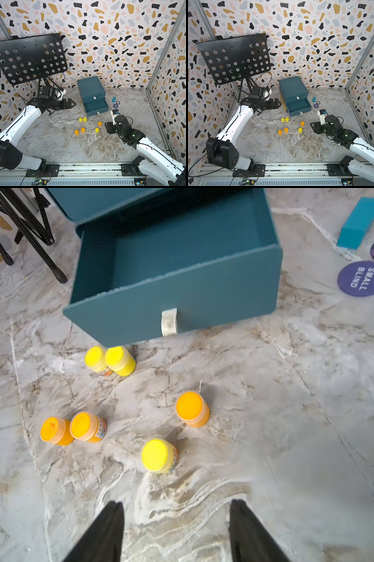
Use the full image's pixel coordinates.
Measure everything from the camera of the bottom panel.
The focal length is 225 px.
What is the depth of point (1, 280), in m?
0.576
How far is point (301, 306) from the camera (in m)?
0.280
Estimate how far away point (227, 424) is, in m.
0.259
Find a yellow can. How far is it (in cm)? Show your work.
Position in the image: (158, 455)
Edges: (142, 448), (176, 463)
Size in pixels = sqrt((176 - 142)**2 + (463 - 448)**2) = 37 px
Real size ~ 4.0 cm
Depth = focal length * real size / size in pixels = 225 * 4.0 / 37 = 24.3 cm
